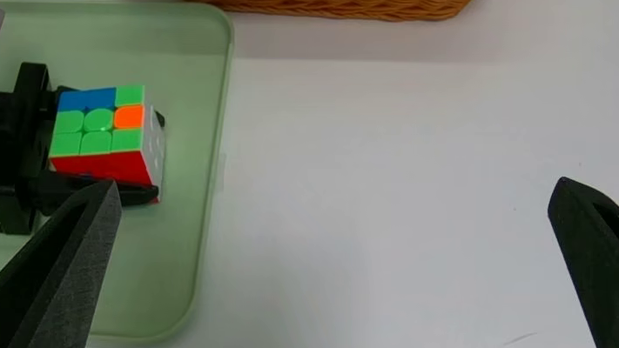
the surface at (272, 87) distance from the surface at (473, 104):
14.9cm
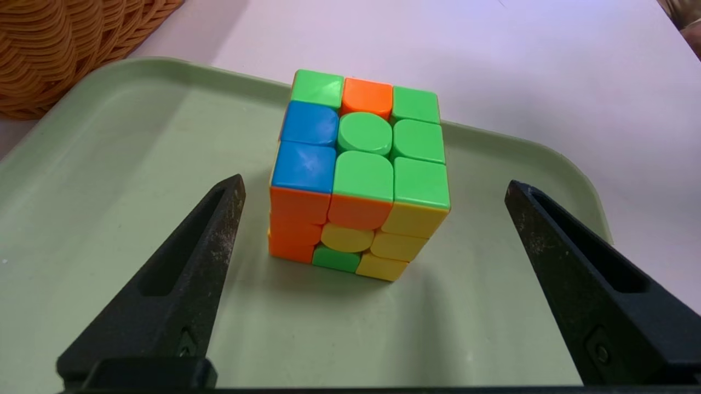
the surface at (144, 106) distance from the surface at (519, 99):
23.5cm
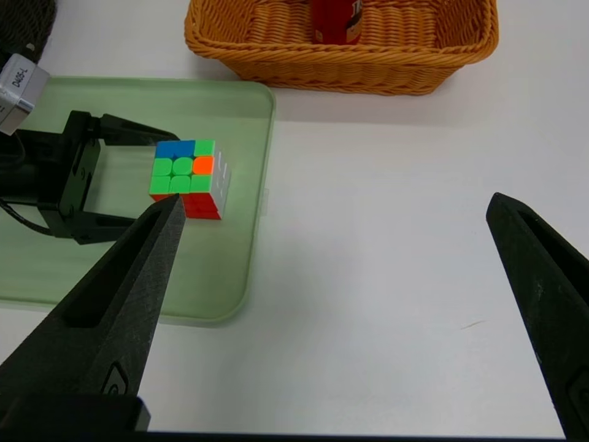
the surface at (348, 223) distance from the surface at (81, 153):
24.7cm
